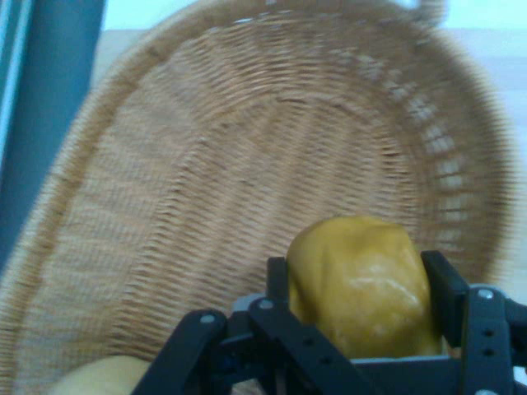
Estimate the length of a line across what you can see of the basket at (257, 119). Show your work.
True span ≈ 27.2 cm
Edge pixels: (31, 215), (501, 115)
Span in the image = √((501 − 31)² + (215 − 115)²) = 481 px
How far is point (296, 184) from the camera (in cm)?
34.5
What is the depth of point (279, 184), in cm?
34.6
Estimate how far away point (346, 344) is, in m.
0.147
